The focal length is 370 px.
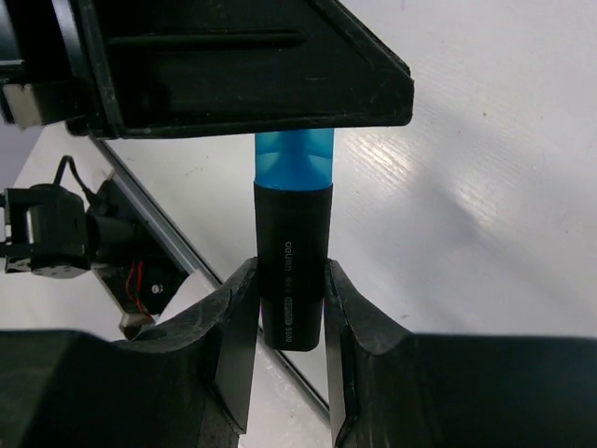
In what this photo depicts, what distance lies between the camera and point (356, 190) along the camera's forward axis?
1.117ft

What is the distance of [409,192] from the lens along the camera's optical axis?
318mm

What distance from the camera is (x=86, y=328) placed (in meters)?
0.493

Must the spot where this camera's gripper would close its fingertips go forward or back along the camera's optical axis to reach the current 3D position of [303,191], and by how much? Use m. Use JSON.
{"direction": "back", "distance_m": 0.029}

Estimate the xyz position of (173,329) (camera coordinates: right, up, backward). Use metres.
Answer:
(-0.029, -0.023, -0.078)

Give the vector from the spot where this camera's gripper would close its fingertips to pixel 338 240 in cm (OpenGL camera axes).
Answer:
(3.5, 0.1, -19.4)

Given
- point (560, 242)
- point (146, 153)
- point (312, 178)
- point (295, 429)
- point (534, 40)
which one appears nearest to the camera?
point (312, 178)

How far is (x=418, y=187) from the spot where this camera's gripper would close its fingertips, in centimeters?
20.1

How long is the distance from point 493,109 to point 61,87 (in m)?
0.301

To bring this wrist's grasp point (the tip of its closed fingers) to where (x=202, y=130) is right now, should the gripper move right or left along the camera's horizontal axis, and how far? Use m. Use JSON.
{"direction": "left", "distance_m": 0.022}

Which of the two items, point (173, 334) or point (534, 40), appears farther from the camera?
point (534, 40)

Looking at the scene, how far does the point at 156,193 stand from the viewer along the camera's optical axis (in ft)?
1.520

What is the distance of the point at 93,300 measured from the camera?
49.1 cm

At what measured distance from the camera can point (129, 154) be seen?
49.7 cm

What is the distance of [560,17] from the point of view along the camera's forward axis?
280 mm

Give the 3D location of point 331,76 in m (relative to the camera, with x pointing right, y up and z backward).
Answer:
(0.007, 0.040, -0.100)

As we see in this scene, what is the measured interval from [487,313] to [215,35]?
0.275m

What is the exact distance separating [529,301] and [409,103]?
233 mm

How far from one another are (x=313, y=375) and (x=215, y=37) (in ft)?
1.024

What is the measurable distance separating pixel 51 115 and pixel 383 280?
0.277 m

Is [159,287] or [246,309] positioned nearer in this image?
[246,309]

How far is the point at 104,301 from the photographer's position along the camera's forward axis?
0.481 metres

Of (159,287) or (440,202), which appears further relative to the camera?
(159,287)

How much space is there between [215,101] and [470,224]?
25.1 centimetres

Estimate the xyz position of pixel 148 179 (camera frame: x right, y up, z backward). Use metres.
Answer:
(-0.205, 0.054, -0.473)

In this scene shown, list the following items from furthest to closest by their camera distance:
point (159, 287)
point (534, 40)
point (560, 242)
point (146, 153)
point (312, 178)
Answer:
point (146, 153), point (159, 287), point (534, 40), point (560, 242), point (312, 178)

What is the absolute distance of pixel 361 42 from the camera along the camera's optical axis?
98 mm
